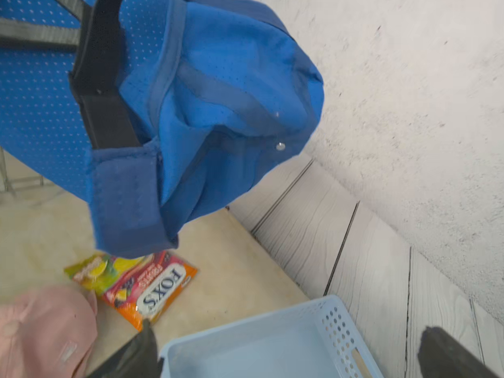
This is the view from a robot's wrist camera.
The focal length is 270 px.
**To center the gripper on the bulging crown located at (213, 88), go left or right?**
Going by the photo, left.

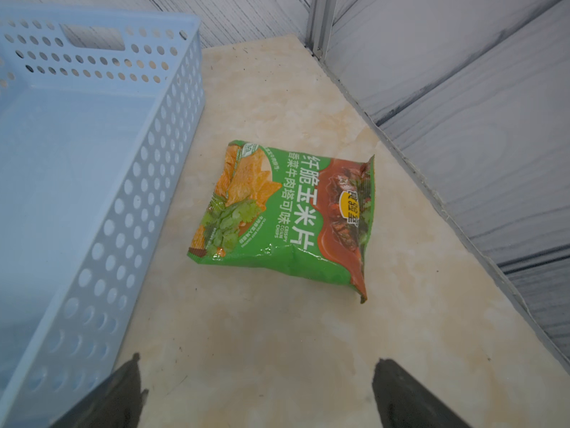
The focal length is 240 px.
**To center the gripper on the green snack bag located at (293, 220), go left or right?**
Going by the photo, right.

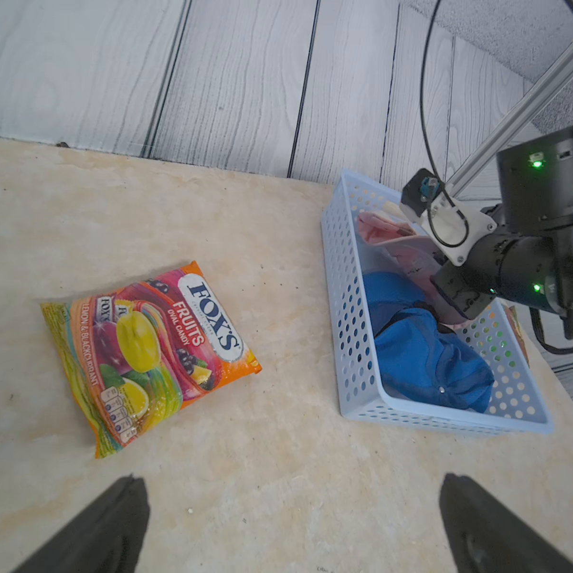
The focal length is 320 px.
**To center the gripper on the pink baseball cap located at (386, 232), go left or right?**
Going by the photo, right.

